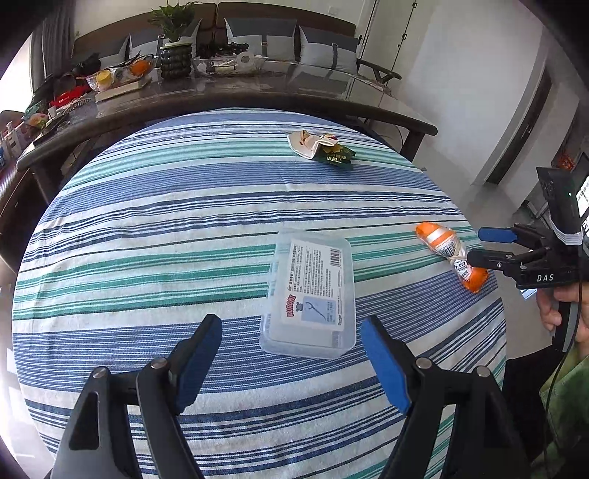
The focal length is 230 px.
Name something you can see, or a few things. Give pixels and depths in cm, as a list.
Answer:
- striped table (184, 220): 19.9 cm
- plastic box (309, 293): 14.2 cm

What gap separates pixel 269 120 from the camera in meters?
0.37

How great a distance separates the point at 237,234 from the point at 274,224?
0.123ft

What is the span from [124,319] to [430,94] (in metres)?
2.99

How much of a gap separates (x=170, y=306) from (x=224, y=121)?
13.58 inches

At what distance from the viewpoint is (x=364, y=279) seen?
0.643ft

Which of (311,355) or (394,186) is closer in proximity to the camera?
(311,355)

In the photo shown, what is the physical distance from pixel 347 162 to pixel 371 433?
0.32m

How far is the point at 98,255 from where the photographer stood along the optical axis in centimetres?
15.7

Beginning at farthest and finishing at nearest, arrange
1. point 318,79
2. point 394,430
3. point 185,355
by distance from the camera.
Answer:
point 318,79
point 394,430
point 185,355

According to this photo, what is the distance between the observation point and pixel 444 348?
16.4cm

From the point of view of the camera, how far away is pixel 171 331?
139 mm

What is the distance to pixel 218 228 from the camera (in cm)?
20.1

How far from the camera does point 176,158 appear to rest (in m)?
0.26

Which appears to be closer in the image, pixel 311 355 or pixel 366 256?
pixel 311 355

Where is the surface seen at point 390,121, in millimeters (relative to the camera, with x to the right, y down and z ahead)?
(298, -394, 537)

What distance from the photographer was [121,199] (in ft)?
0.66

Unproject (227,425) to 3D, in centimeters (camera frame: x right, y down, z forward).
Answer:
(-4.0, 10.8, 10.9)
